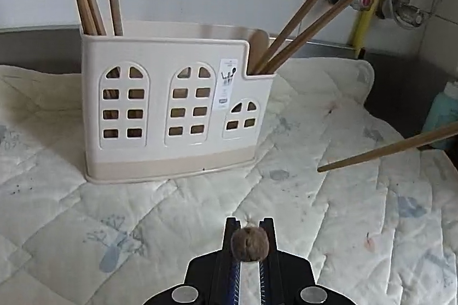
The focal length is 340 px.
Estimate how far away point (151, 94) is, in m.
0.281
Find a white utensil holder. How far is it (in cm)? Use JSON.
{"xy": [161, 106], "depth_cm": 29.2}
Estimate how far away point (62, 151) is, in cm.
32.7
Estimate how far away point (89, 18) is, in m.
0.225
